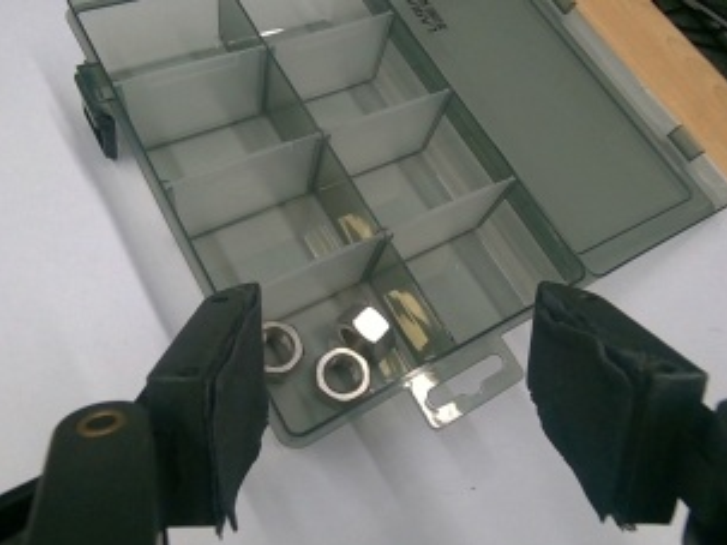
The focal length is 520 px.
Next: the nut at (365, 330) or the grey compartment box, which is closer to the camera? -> That would be the nut.
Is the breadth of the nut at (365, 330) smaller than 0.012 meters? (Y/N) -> N
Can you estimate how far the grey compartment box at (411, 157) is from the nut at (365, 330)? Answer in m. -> Best guess: 0.104 meters.
